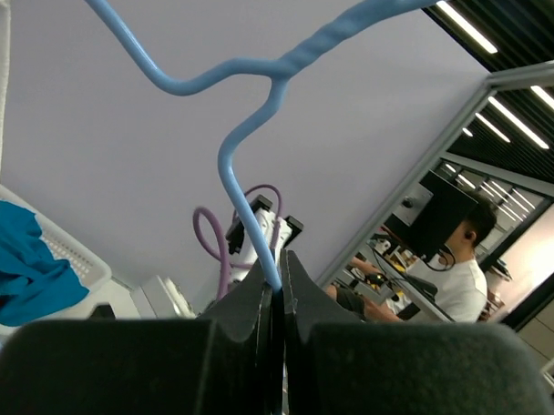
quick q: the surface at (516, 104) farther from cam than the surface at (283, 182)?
yes
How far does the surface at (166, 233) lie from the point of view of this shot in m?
0.925
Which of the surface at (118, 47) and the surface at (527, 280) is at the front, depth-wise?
surface at (118, 47)
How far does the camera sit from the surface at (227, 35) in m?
0.791
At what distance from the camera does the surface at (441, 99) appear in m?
0.811
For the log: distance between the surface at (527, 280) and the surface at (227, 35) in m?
4.956
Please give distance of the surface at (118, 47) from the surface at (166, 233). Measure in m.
0.453
